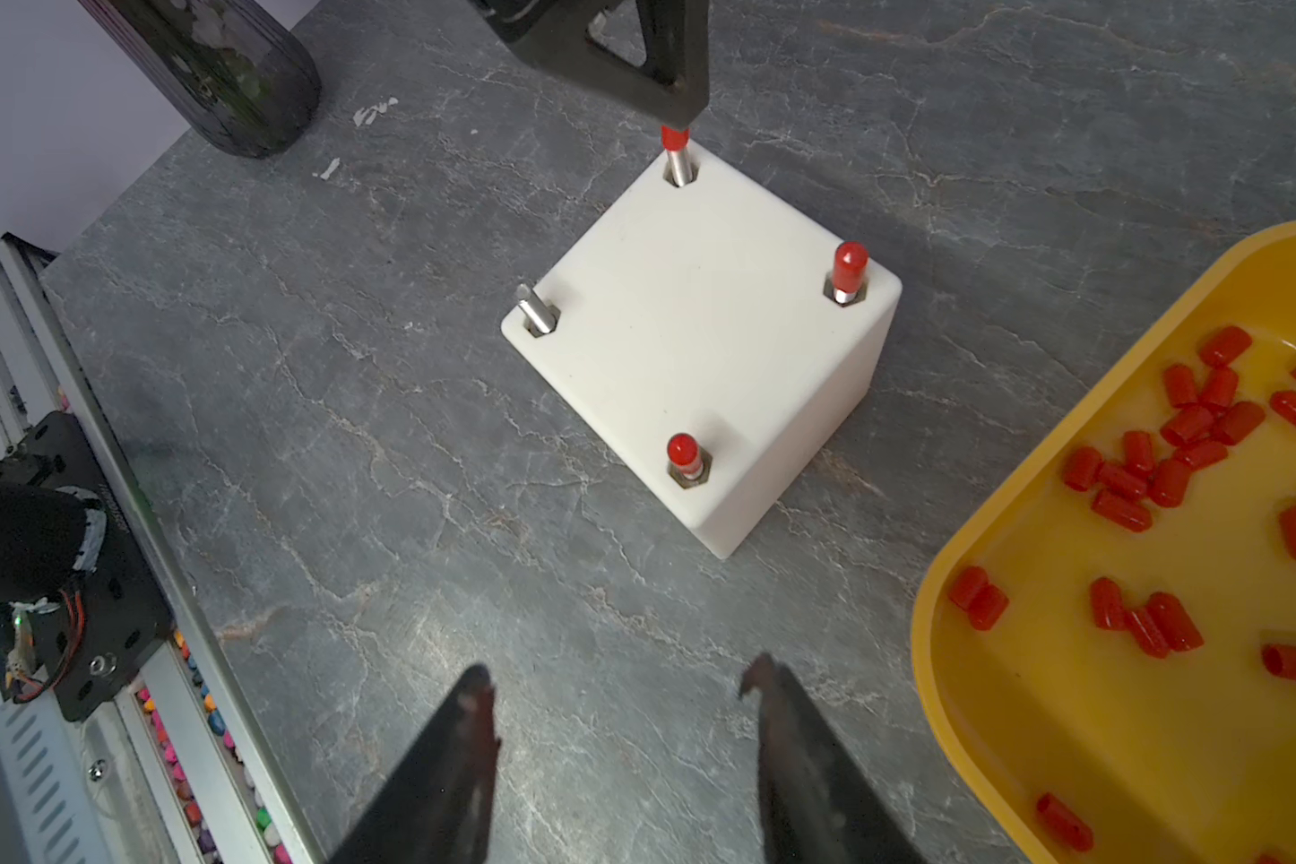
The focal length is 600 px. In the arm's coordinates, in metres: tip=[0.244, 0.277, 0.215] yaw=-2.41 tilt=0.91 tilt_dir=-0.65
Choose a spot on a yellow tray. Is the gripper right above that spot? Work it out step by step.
Yellow tray: pixel (1209, 763)
Where the gripper would land: (728, 671)
Gap right in the picture: about 0.175 m
Gap up in the picture: about -0.027 m
Picture right, in the arm's axes = (cos(yaw), sin(yaw)) = (cos(-2.41), sin(-2.41)) = (-0.744, -0.668)
Picture up, in the arm's axes = (-sin(yaw), cos(yaw)) = (0.668, -0.744)
Move = gap right * picture right + gap up * picture up = 0.175 * (-0.744, -0.668) + (-0.027) * (0.668, -0.744) = (-0.148, -0.097) m
Goal = tip + move = (0.244, 0.277) + (-0.148, -0.097) = (0.096, 0.180) m
Distance to move = sqrt((-0.148)^2 + (-0.097)^2) = 0.177 m
Lined up (within 0.02 m)? 0.177 >= 0.02, so no
